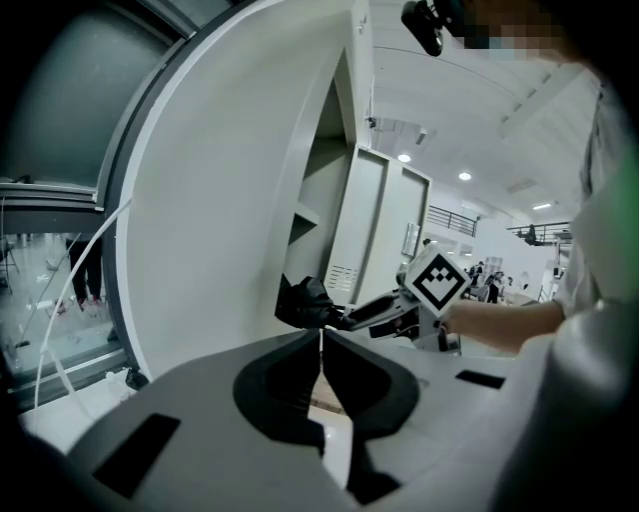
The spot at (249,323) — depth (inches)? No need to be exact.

around 4 in

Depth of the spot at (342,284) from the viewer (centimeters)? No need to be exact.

around 39 cm

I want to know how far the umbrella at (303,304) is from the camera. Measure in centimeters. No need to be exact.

around 25 cm

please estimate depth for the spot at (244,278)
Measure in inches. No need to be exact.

around 4 in

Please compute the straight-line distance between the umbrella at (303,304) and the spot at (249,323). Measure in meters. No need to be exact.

around 0.16 m

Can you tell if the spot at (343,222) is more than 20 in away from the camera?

no

